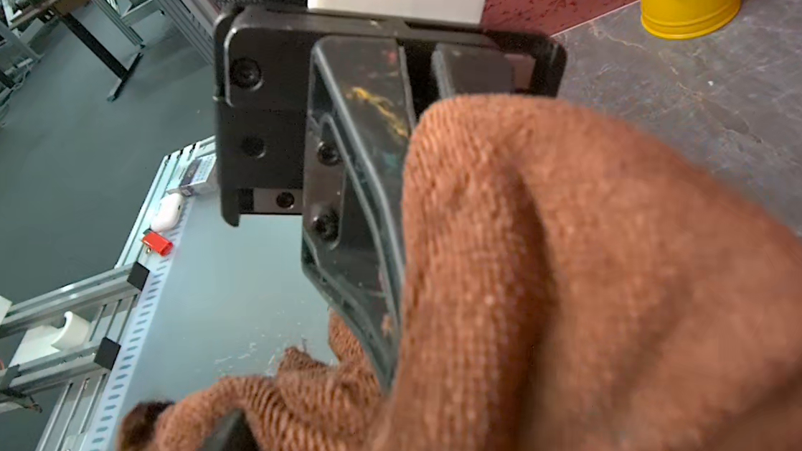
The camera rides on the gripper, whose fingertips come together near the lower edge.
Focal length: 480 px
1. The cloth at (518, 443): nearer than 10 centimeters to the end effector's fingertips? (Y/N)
Y
